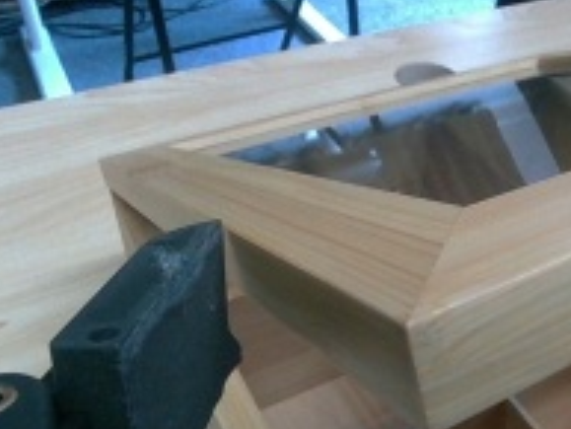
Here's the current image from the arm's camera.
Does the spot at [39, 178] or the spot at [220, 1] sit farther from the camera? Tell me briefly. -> The spot at [220, 1] is deeper.
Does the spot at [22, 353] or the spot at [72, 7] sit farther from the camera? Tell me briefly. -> The spot at [72, 7] is deeper.
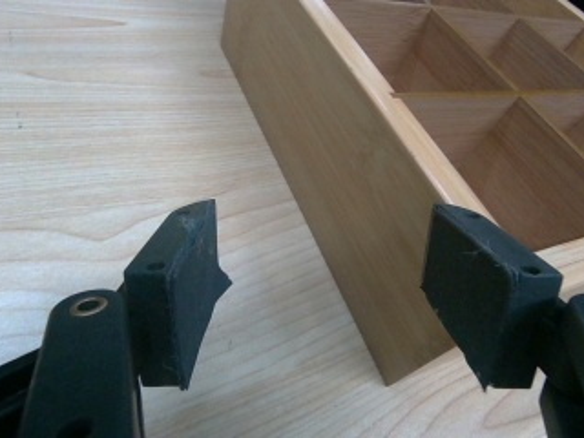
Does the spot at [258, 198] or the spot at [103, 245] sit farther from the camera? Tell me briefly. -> The spot at [258, 198] is deeper.
